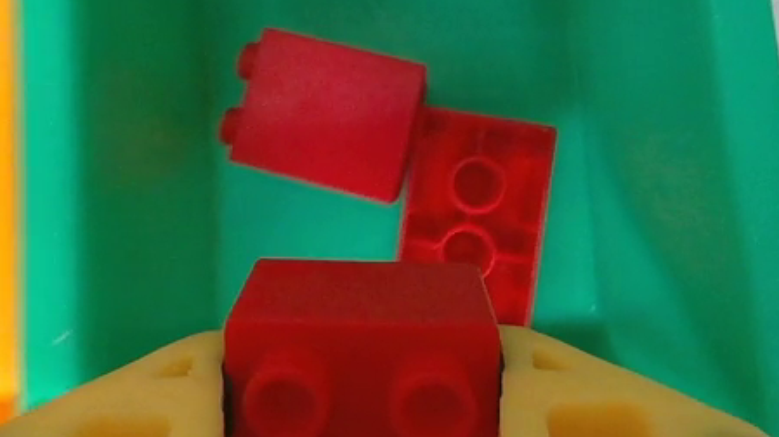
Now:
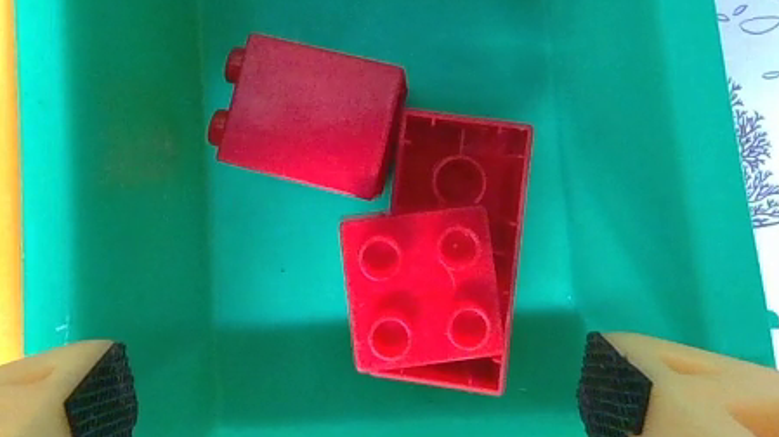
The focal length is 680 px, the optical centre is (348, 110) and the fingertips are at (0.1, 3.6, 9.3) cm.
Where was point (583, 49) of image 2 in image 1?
[615, 46]
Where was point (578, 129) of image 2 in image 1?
[607, 130]
